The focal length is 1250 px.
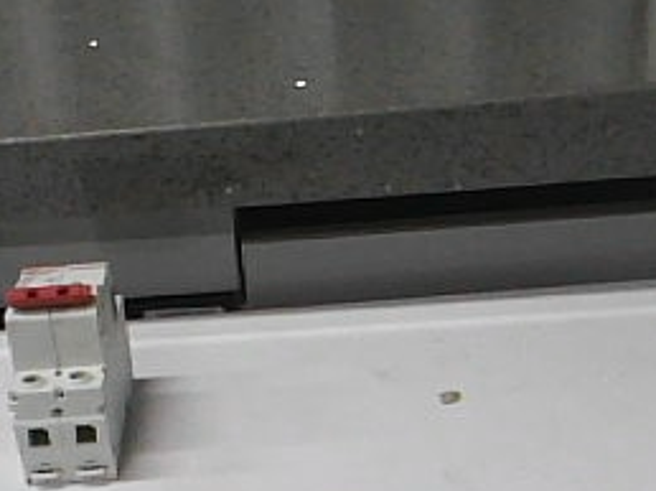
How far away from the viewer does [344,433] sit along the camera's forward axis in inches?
19.32

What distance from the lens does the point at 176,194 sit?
55.3 centimetres

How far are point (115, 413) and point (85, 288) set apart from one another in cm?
5.1

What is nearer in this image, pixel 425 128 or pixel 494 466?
pixel 494 466

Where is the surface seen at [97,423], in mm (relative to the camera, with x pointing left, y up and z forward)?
(85, -66, 457)

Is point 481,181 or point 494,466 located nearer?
point 494,466

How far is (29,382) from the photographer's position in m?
0.456

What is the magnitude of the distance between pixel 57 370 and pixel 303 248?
160mm

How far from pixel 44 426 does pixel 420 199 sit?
21.5cm

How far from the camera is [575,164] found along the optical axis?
1.829ft

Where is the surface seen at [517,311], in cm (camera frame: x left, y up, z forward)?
(-8.5, -3.0, 57.7)

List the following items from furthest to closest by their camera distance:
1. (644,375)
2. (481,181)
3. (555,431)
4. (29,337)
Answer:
1. (481,181)
2. (644,375)
3. (555,431)
4. (29,337)

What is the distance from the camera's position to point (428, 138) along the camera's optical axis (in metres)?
0.548

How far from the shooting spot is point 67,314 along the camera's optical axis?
1.486 feet

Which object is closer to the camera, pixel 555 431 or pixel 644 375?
pixel 555 431

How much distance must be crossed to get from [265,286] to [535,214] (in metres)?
0.127

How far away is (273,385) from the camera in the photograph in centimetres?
52.9

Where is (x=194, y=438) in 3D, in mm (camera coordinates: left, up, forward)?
(53, -77, 494)

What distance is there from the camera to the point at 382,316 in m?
0.582

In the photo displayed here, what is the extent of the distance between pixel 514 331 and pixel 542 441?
3.44 inches

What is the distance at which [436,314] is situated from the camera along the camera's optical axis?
0.582m

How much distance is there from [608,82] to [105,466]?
0.879 ft

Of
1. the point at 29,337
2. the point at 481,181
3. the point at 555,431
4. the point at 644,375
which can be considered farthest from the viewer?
the point at 481,181
